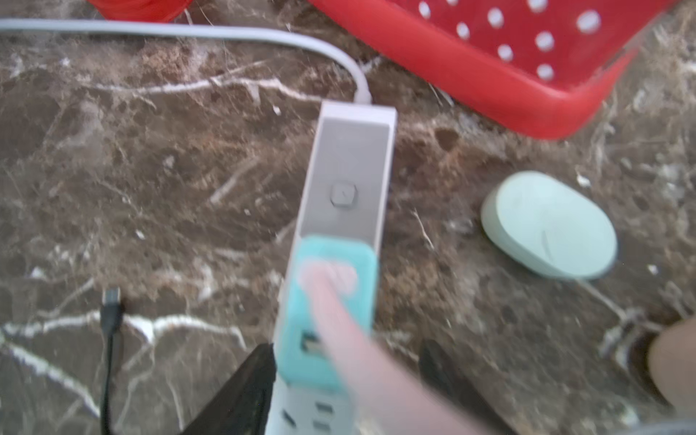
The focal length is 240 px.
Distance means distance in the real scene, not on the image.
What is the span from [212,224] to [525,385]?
0.201 metres

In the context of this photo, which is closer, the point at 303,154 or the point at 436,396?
the point at 436,396

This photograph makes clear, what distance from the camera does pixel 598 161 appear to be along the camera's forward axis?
15.5 cm

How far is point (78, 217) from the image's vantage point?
16.7 cm

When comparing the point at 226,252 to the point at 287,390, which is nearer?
the point at 287,390

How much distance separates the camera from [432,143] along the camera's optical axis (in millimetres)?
164

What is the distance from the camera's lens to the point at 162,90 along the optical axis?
189mm

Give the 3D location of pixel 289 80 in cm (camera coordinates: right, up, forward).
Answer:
(-4.4, 9.6, 18.4)

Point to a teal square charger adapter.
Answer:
[361,270]

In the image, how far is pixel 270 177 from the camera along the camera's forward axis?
16.6 centimetres

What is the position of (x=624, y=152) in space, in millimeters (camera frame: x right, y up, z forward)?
(178, 38, 155)

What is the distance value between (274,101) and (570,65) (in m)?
0.172

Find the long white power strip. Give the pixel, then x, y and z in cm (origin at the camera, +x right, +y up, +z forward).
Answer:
(350, 158), at (0.2, 2.9, 13.1)

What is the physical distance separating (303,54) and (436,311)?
194 millimetres

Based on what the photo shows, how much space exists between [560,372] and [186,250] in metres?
0.226

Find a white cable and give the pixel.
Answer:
(276, 34)

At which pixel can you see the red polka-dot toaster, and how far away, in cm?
(508,67), 12.8 cm

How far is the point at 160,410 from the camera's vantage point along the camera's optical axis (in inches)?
5.35

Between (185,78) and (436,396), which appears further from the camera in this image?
(185,78)

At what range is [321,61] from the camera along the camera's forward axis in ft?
0.611

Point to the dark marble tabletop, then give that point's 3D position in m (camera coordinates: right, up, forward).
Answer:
(151,169), at (-0.139, 0.031, 0.173)

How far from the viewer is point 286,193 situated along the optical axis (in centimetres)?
16.2
